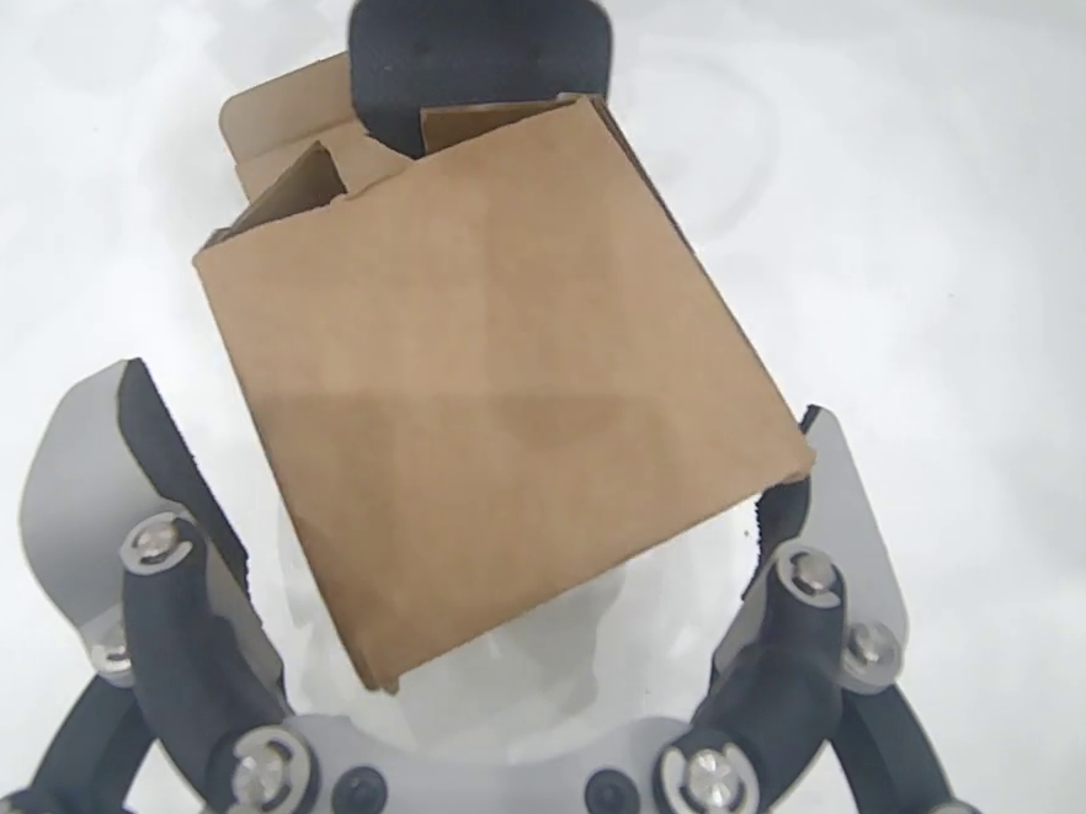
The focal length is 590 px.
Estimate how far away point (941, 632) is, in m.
0.158
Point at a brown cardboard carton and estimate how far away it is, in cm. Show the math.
Position in the image: (496, 378)
Endpoints: (254, 423), (665, 211)
Size in the image = √((665 − 254)² + (423 − 211)²) = 462 px
Actual size ≈ 8.2 cm
Depth = focal length × actual size ÷ size in the image = 590 × 8.2 ÷ 462 = 10.5 cm
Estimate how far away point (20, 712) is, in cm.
15.5
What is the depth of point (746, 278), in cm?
19.0
